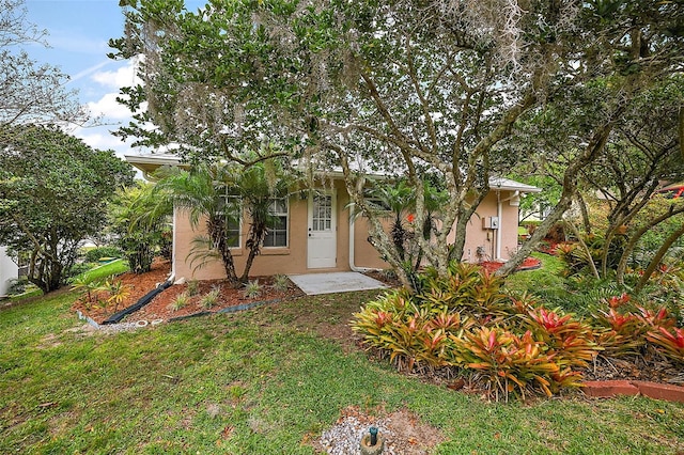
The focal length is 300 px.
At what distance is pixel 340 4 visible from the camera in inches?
119

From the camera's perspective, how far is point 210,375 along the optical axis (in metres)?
2.94

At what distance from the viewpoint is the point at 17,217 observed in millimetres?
6301

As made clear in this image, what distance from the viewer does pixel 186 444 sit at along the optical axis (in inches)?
81.1

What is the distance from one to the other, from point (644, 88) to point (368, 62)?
9.69 ft

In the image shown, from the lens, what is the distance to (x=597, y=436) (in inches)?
81.4

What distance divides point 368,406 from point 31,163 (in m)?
7.10

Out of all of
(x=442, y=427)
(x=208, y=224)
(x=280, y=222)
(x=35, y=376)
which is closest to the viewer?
(x=442, y=427)

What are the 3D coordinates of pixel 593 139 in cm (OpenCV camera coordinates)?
(307, -108, 370)

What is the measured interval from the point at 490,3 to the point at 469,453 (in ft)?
11.3

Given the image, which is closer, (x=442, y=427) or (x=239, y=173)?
(x=442, y=427)

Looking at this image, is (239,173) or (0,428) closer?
(0,428)

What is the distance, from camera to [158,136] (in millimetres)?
4098

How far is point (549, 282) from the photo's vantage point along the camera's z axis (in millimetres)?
5926

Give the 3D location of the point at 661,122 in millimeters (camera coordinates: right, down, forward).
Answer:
(4417, -1457, 4191)

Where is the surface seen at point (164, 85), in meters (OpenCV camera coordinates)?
(-2.05, -1.63, 3.48)

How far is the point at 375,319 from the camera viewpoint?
329cm

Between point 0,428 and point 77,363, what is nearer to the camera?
point 0,428

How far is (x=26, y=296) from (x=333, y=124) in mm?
10835

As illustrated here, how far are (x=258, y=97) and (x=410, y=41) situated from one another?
7.27 ft

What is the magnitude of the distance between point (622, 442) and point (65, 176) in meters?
8.21

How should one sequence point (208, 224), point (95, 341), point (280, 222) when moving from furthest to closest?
1. point (280, 222)
2. point (208, 224)
3. point (95, 341)

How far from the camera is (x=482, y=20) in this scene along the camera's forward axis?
264cm
